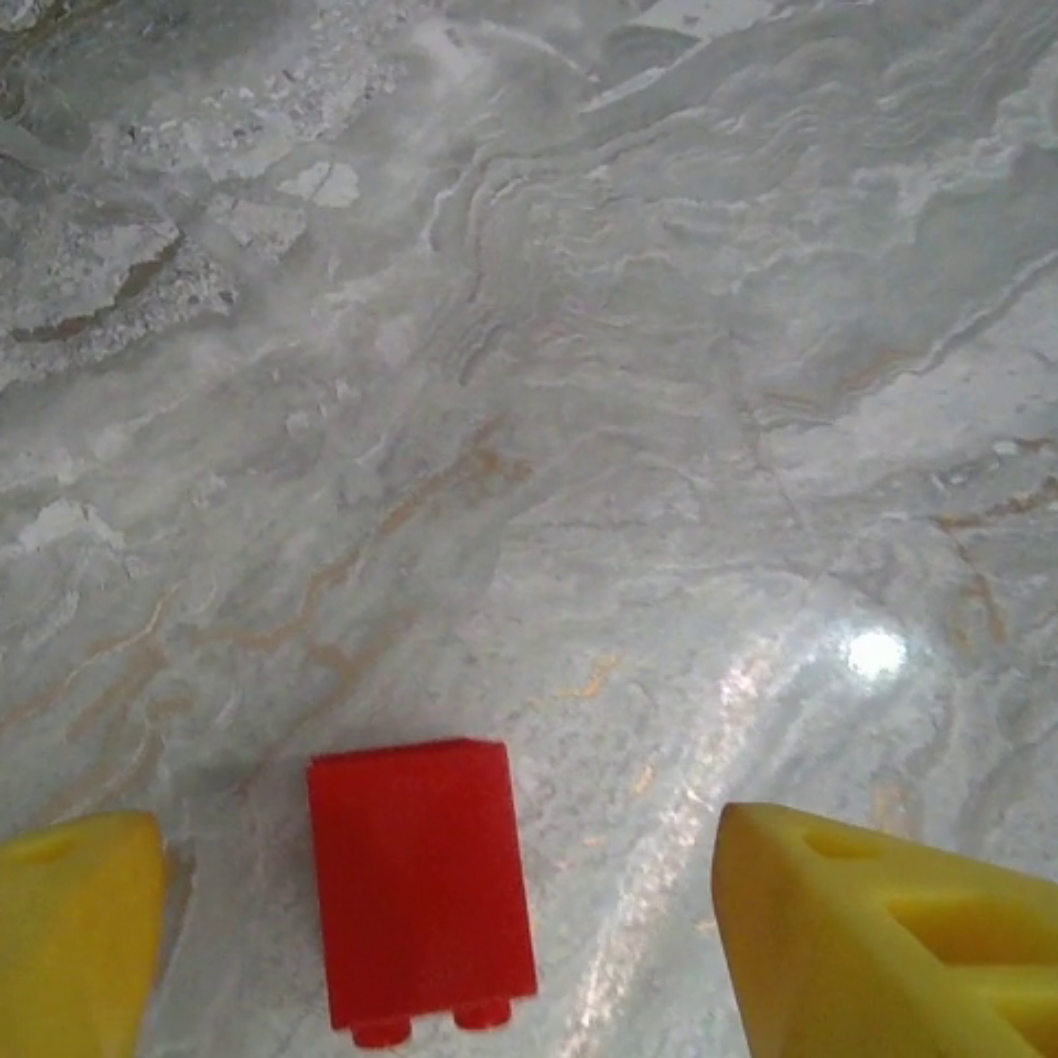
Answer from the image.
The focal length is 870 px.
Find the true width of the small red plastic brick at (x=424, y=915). Something like 3.1 centimeters.
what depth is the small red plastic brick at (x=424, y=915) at Looks like 13.0 centimeters.
